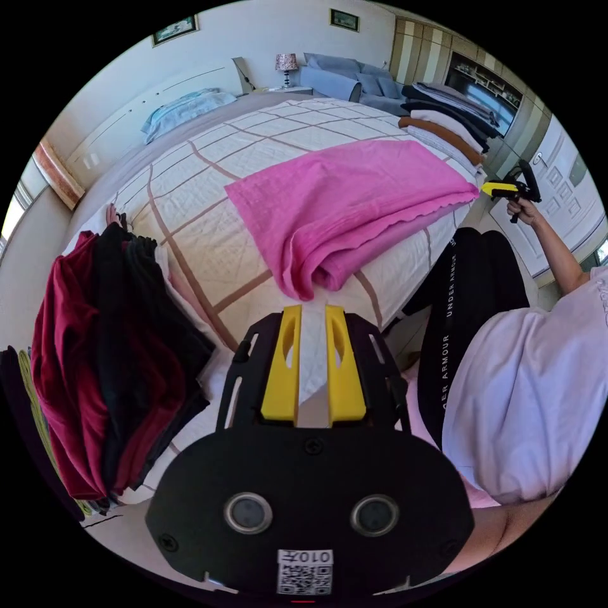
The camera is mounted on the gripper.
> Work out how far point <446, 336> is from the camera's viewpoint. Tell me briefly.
Approximately 31.1 centimetres.
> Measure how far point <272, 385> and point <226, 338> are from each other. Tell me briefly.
Around 16.2 centimetres.
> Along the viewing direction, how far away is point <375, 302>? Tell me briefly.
25.0 centimetres, roughly.
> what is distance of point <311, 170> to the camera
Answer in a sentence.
Its depth is about 29.8 centimetres.
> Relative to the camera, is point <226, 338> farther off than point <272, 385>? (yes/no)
yes
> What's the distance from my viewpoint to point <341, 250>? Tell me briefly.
Somewhere near 23.3 centimetres.
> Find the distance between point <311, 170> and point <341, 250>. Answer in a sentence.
It comes to 21.9 centimetres.
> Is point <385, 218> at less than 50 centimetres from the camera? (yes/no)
yes
